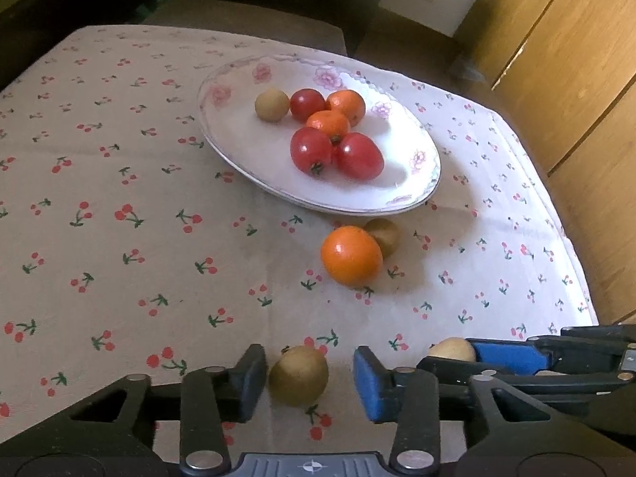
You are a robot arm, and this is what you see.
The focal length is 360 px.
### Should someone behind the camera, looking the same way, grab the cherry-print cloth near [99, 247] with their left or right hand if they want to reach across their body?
right

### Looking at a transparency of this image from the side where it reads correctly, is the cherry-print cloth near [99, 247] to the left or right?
left

